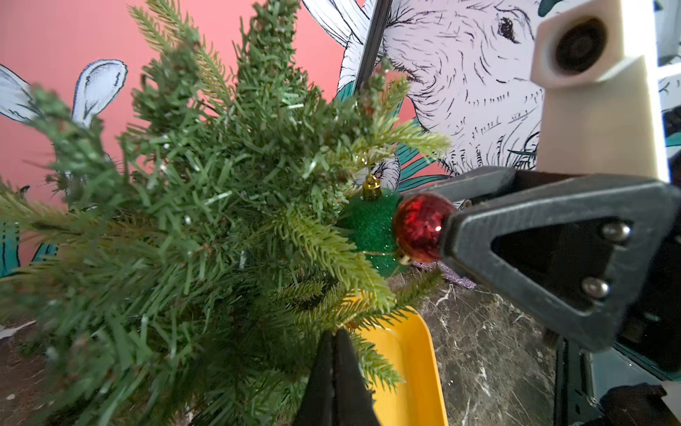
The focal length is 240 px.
- Given the gripper's current pointing direction, how far ahead of the fingertips is the glittery green ball, in inches?
- 2.1 in or so.
- I need the offset from my fingertips to the yellow rounded plastic tray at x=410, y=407 along my own left/right, up/down and forward/back axes. (in inches)
- That's 4.3 in to the right, 12.3 in down and 4.9 in forward.
- In this wrist-cam shot, is the glittery green ball on the left or the right side of the fingers?
- Going by the photo, right.
